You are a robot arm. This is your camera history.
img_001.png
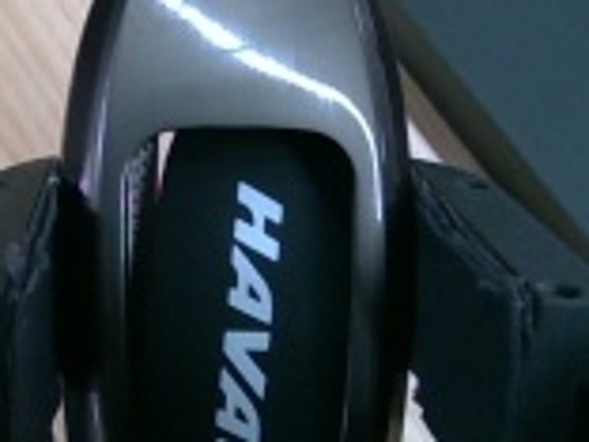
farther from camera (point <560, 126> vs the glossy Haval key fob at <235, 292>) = point <560, 126>
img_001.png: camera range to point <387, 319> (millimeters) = 84
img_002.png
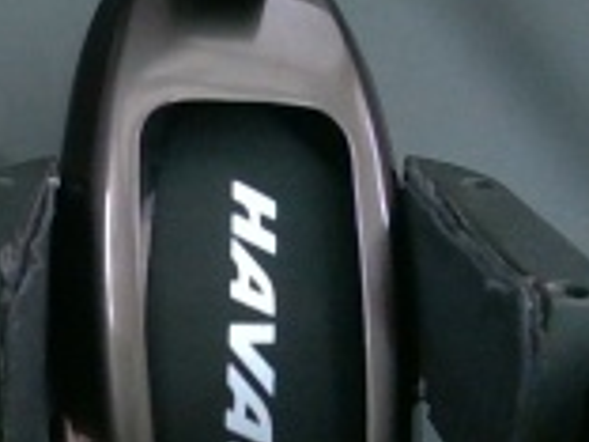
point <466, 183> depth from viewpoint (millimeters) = 91
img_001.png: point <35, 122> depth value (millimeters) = 235
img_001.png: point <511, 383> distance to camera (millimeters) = 72
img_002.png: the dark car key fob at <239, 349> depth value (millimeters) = 85
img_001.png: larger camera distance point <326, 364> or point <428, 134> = point <428, 134>
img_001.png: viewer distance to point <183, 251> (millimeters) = 82
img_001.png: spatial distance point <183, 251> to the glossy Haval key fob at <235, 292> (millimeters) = 7
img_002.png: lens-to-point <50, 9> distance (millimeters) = 119
